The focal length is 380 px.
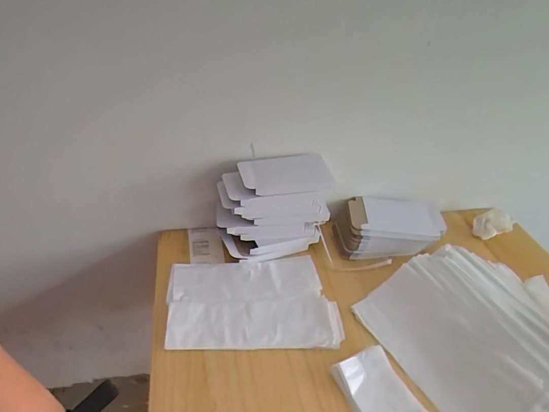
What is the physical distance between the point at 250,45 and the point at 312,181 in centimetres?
24.6

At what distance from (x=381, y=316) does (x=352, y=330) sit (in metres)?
0.054

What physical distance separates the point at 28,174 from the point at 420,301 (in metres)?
0.720

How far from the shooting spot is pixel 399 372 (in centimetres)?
52.8

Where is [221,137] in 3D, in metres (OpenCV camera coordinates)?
(-0.092, -0.119, 0.658)

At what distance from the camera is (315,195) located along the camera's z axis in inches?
24.91

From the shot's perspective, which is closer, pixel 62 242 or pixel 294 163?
pixel 294 163

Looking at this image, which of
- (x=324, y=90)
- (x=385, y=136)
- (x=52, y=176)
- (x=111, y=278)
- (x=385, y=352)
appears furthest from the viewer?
(x=111, y=278)

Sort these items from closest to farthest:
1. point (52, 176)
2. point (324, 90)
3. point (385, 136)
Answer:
point (324, 90) < point (385, 136) < point (52, 176)

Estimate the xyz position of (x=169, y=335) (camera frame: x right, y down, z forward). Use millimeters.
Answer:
(-155, 190, 556)

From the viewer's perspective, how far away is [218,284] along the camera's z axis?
0.636 meters

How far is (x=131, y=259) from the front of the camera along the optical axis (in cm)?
76.9

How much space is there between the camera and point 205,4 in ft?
1.372

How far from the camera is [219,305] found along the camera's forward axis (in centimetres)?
60.4

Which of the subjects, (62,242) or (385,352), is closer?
(385,352)

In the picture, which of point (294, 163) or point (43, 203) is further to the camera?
point (43, 203)

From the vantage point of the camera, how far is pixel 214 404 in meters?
0.492

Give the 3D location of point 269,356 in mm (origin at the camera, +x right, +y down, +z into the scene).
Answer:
(-7, 217, 547)

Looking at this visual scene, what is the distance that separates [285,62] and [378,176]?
35.3 cm

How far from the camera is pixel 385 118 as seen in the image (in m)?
0.556

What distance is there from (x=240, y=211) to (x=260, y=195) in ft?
0.141

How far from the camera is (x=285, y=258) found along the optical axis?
690 mm

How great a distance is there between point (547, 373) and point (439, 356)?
0.413ft
